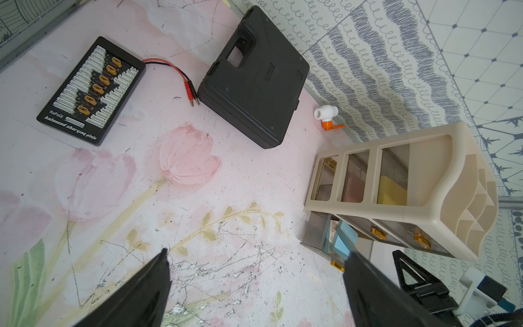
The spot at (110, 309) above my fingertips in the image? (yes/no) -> No.
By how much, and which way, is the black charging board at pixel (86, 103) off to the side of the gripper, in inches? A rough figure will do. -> Just about 10 inches to the left.
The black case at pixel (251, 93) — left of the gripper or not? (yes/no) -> yes
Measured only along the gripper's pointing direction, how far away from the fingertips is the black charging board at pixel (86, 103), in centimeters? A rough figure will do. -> Something like 20 centimeters.
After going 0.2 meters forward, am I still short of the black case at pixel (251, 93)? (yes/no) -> yes
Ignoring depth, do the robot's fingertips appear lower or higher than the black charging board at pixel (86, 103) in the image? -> In the image, the robot's fingertips appear lower than the black charging board at pixel (86, 103).
